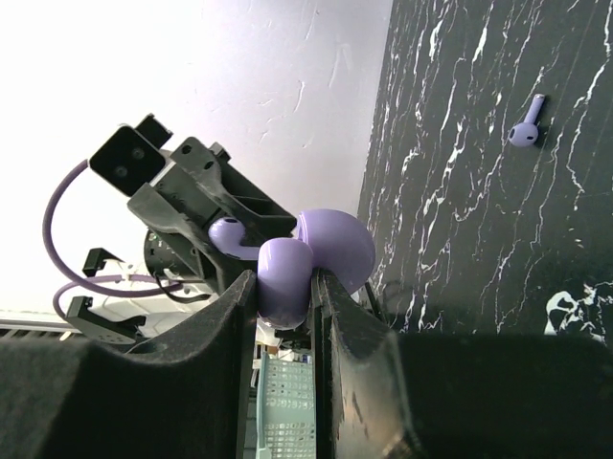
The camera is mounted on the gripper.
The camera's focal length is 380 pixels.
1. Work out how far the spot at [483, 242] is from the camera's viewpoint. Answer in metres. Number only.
0.289
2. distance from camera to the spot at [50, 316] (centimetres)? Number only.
90.4
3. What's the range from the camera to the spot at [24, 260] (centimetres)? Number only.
86.2
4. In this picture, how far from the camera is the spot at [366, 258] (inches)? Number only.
6.1
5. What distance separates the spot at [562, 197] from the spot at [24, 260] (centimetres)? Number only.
103.4
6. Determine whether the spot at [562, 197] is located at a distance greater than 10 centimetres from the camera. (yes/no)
Yes
